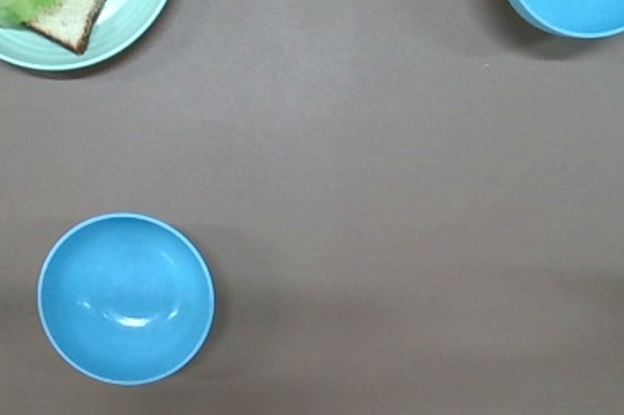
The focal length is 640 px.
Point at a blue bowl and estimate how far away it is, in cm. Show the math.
Location: (125, 302)
Edges: (38, 298), (213, 298)
Span in pixels = 213 - 38 = 175 px
True span ≈ 13.8 cm
Depth = focal length * true span / span in pixels = 640 * 13.8 / 175 = 50.5 cm
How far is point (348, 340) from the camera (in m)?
0.551
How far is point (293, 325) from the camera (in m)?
0.548
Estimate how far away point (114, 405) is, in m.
0.562
